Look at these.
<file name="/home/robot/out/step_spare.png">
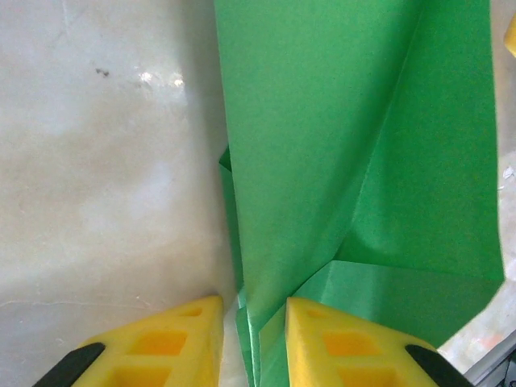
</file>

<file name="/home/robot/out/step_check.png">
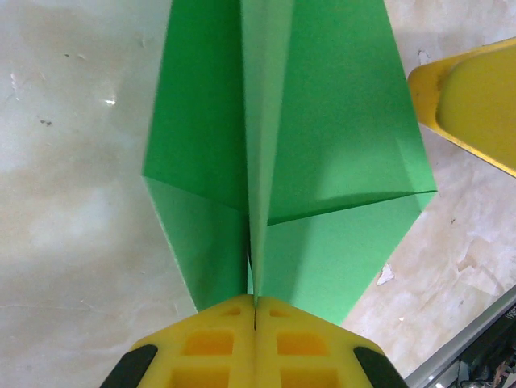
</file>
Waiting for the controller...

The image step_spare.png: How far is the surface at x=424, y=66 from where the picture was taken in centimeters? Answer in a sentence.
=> It's 9.0 cm away.
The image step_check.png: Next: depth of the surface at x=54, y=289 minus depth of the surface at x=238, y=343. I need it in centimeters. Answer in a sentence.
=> The surface at x=54, y=289 sits 2.5 cm further back.
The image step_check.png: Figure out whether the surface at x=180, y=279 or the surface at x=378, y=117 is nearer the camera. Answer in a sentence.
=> I'd say the surface at x=378, y=117.
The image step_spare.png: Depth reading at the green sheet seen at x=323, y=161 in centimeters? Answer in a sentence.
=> Its depth is about 8.8 cm.
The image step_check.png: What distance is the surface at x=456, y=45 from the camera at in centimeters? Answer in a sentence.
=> The surface at x=456, y=45 sits about 16.5 cm away.
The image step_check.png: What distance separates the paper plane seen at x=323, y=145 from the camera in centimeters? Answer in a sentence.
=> Its depth is about 8.8 cm.
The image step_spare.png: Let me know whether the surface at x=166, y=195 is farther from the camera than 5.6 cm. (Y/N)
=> Y
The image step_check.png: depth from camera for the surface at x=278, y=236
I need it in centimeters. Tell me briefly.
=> Estimated at 9.4 cm.
